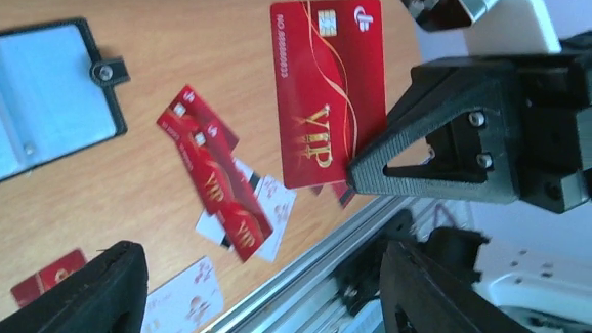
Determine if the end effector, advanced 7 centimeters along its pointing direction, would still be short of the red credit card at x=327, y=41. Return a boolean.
true
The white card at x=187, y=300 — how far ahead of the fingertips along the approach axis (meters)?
0.196 meters
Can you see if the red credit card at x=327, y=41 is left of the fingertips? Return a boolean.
false
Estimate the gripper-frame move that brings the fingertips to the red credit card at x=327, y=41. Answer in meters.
right 0.028 meters, up 0.025 meters, forward 0.110 meters
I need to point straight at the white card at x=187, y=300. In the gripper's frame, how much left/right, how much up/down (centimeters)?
left 7.4 centimeters, down 24.9 centimeters
